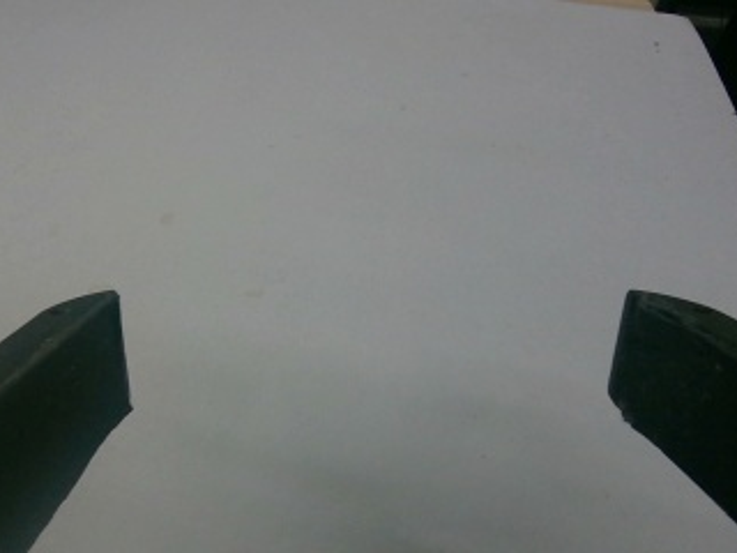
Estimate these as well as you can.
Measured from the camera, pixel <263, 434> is 15.3cm away.
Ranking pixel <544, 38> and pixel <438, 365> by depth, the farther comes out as pixel <544, 38>.
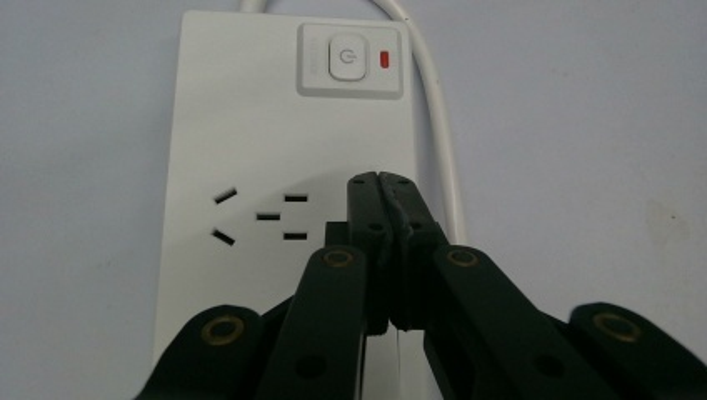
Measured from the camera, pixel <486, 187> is 15.6cm away.
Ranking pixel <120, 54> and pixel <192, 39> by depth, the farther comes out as pixel <120, 54>.
